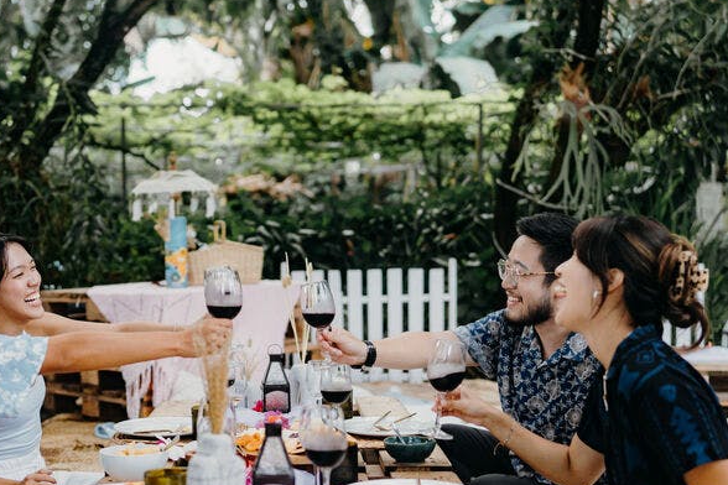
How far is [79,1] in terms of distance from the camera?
31.3 ft

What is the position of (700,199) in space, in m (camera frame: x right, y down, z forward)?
(2.40, -0.30, 8.23)

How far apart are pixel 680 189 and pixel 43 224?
4.60 metres

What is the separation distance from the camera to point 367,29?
15.4 metres

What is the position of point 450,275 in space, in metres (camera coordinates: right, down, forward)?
(0.65, 0.25, 8.49)

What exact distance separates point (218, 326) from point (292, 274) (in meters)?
6.64

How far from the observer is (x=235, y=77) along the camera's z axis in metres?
16.2

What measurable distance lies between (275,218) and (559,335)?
659cm

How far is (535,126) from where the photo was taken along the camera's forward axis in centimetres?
811

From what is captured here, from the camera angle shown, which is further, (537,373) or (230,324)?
(537,373)

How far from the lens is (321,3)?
1508 centimetres

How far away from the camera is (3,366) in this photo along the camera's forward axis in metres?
2.15

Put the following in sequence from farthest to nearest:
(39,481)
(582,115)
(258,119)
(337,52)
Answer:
(337,52) → (258,119) → (582,115) → (39,481)

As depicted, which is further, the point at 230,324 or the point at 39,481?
the point at 39,481

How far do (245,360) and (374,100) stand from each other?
1017 centimetres

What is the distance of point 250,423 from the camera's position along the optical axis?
299 centimetres

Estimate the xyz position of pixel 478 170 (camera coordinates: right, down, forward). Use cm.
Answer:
(97, -61, 958)

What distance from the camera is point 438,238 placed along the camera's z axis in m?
9.50

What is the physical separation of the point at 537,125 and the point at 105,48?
3295 millimetres

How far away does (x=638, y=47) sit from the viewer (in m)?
7.68

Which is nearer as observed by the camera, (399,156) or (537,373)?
(537,373)

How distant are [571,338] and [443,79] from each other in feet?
39.0

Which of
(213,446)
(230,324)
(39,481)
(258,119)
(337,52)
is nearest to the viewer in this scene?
(213,446)
